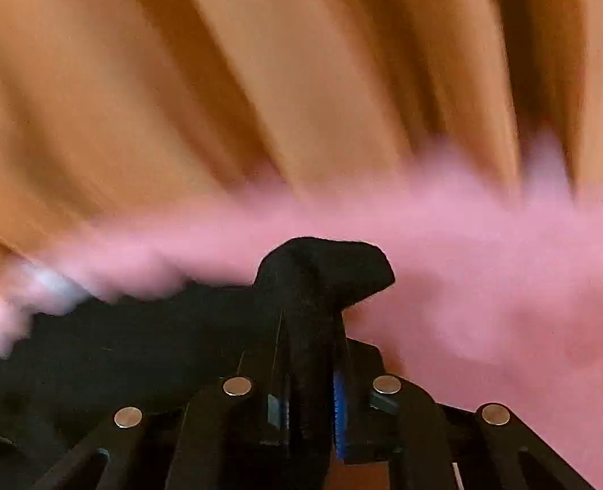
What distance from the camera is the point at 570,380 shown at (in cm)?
15.0

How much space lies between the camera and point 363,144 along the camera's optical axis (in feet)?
0.634

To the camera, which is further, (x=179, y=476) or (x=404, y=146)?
(x=404, y=146)

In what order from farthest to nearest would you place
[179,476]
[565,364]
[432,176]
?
[432,176] > [565,364] > [179,476]

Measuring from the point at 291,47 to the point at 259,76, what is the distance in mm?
22

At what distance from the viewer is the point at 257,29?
0.468 feet

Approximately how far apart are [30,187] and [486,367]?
1.207 ft

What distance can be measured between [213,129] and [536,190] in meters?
0.222

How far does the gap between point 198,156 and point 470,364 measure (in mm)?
218

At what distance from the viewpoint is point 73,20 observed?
13.6 cm

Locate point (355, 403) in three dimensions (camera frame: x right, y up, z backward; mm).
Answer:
(13, -38, -77)

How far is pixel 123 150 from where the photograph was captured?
213mm

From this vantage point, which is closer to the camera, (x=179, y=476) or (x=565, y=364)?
(x=179, y=476)

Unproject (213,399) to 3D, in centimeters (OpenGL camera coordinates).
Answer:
(-2.1, -3.6, -7.6)

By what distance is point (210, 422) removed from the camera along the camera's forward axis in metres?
0.067

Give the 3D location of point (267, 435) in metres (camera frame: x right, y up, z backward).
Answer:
(-0.008, -0.042, -0.069)

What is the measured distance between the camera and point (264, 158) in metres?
0.236

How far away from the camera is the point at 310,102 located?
0.564ft

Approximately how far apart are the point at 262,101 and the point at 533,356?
21.7cm

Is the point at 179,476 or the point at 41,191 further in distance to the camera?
the point at 41,191

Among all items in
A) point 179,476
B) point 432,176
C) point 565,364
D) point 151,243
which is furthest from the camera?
point 151,243

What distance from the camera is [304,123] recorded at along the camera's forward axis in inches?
7.19

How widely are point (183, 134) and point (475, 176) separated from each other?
192mm
